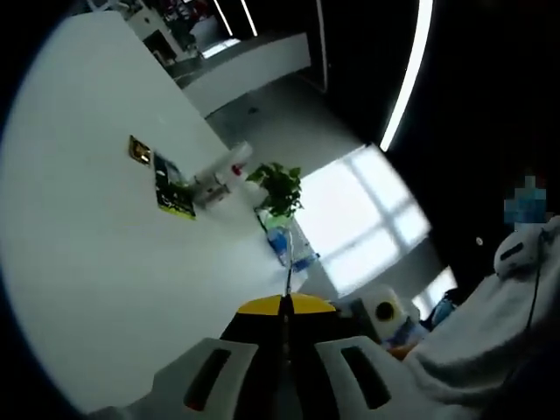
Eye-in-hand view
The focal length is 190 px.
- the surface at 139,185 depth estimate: 0.8 feet.
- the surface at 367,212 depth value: 8.0 feet.
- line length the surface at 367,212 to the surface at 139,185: 8.6 feet.
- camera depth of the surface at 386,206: 7.9 feet.
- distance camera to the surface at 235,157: 1.4 feet.
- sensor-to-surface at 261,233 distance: 3.1 feet.
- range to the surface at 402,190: 7.9 feet.
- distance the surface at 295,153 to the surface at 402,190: 5.9 feet.
